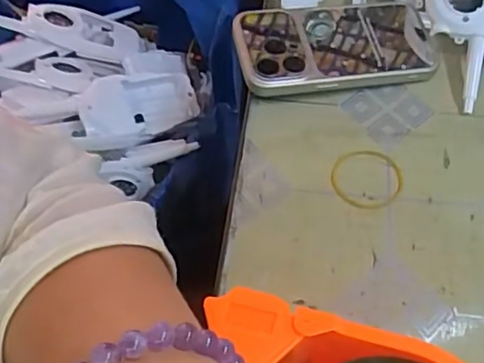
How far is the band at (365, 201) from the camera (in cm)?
38.1
